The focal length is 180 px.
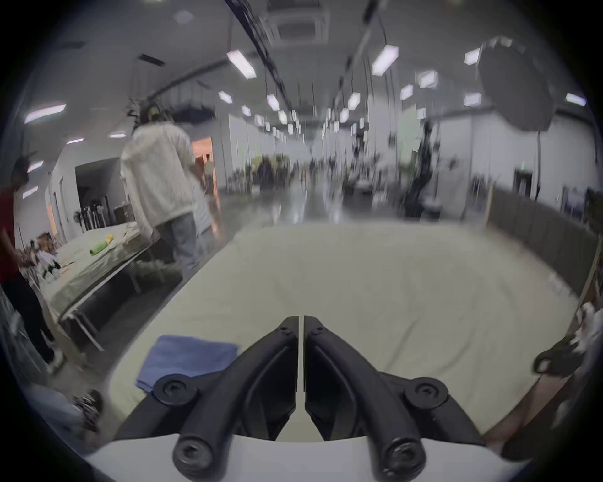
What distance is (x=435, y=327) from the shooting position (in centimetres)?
33.0

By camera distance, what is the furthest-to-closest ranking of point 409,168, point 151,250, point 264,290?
point 409,168, point 151,250, point 264,290

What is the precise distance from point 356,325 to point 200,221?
8.501ft

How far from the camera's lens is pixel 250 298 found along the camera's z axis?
1.640ft

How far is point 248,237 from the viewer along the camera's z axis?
0.96 metres

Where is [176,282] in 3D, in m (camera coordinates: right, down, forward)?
(-1.122, 0.362, 1.317)

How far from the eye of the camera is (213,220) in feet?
10.39

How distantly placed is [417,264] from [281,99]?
831.8cm

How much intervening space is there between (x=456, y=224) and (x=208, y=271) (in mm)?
1595

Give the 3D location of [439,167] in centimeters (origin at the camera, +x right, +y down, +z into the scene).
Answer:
(207.4, -111.8, 199.6)

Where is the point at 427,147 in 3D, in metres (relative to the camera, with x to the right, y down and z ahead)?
(1.896, -1.411, 1.993)

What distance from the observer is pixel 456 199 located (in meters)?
2.31

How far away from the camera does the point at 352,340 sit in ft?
1.14

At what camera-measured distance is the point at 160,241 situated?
116.0cm

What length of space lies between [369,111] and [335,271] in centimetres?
659.0

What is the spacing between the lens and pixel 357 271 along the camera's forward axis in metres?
0.60

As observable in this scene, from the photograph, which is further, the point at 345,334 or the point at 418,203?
the point at 418,203

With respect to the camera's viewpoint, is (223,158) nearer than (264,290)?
No

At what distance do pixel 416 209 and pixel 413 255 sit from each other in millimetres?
2166

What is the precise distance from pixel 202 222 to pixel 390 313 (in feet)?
8.75

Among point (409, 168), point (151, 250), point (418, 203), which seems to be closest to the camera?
point (151, 250)

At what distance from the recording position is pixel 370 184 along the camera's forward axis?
3918 mm

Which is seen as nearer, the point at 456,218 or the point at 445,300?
the point at 445,300
